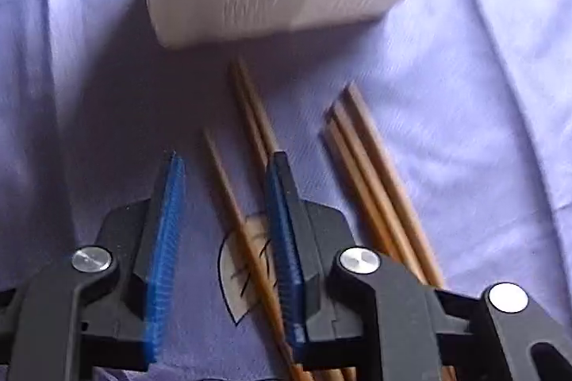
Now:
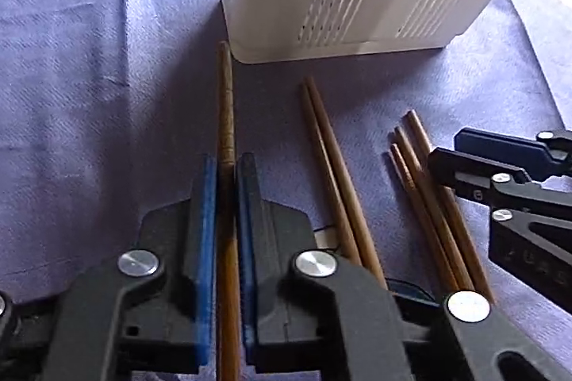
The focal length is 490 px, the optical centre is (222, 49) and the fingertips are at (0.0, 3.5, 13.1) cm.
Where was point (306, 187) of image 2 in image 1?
[240, 174]
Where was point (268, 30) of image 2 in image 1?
[187, 14]
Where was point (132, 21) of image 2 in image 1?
[55, 9]
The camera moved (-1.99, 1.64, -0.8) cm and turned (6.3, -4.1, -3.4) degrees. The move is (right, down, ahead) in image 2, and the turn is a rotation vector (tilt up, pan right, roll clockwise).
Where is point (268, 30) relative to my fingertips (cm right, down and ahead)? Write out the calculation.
Same point in image 1: (187, 14)
Lens distortion: small
Without the rotation = (187, 14) rotated by (-6.3, 4.1, 3.4) degrees = (223, 67)
Disparity in x = 223 - 268 = -45 px
Pixels from centre = 223 - 222 = 1 px
Depth = (focal length * move right - pixels from centre * move ahead) / disparity = (490 * (-1.99) - 1 * (-0.8)) / (-45) = (-975.1 - (-0.8)) / (-45) = -974.3 / (-45) = 21.7 cm
Right of the camera = (x - centre x) * depth / focal length = (268 - 222) * 21.7 / 490 = 2.0 cm
Down from the camera = (y - centre y) * depth / focal length = (30 - 49) * 21.7 / 490 = -0.8 cm
From the fingertips = (right, down, depth) - fingertips = (2.0, -0.8, 21.7) - (0.0, 3.5, 13.1) = (2.0, -4.3, 8.6) cm
Between the fingers? no
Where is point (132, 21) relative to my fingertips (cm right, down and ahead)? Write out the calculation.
Same point in image 1: (55, 9)
Lens distortion: too large to triangulate
Depth by eye ~ 25.6 cm
Right of the camera = (x - centre x) * depth / focal length = (132 - 222) * 25.6 / 490 = -4.7 cm
Down from the camera = (y - centre y) * depth / focal length = (21 - 49) * 25.6 / 490 = -1.5 cm
From the fingertips = (right, down, depth) - fingertips = (-4.7, -1.5, 25.6) - (0.0, 3.5, 13.1) = (-4.7, -5.0, 12.5) cm
Between the fingers? no
